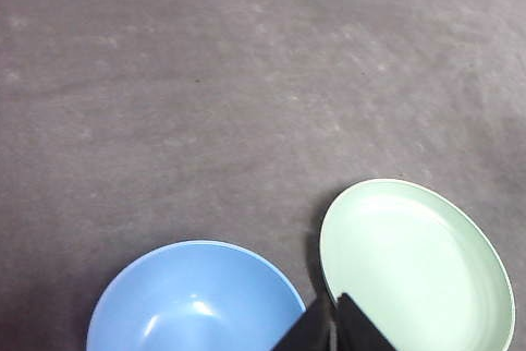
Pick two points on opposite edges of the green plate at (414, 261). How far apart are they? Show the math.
Actual size ≈ 19.9 cm
Edge pixels: (334, 199), (506, 349)
Size in the image = √((506 − 334)² + (349 − 199)²) = 228 px
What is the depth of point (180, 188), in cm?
42.6
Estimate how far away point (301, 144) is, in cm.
52.0
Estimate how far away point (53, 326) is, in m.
0.327
